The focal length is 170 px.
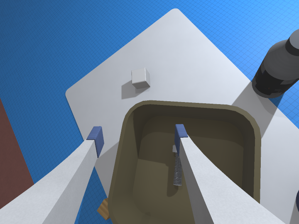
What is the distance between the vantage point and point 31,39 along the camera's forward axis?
0.592 metres

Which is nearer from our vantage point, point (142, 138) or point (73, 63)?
point (142, 138)

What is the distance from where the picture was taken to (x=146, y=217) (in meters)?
0.316

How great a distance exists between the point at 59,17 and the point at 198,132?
576 mm

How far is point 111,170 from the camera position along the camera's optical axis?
1.235 feet

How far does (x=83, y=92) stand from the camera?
45.7 cm

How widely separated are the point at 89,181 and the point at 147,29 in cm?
39.3

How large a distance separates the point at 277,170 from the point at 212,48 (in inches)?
10.33

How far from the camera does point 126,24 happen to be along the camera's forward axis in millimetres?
475

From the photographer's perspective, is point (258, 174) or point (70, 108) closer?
point (258, 174)

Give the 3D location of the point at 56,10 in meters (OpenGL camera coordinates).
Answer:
(-0.317, 0.344, -0.591)

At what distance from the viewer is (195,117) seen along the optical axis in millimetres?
334

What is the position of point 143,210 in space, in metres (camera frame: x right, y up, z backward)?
(-0.012, -0.188, -0.332)

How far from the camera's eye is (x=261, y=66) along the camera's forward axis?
10.85 inches

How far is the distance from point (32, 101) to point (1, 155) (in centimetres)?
137.8

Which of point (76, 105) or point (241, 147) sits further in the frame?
point (76, 105)

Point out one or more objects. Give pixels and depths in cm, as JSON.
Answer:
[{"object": "block", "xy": [103, 209], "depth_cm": 33.3}, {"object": "bin", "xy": [155, 159], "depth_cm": 35.0}, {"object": "bolt", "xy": [177, 169], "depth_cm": 31.3}, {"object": "bottle", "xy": [278, 68], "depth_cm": 23.6}, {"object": "cube", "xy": [141, 78], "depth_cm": 37.5}]

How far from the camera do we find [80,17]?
0.540 meters
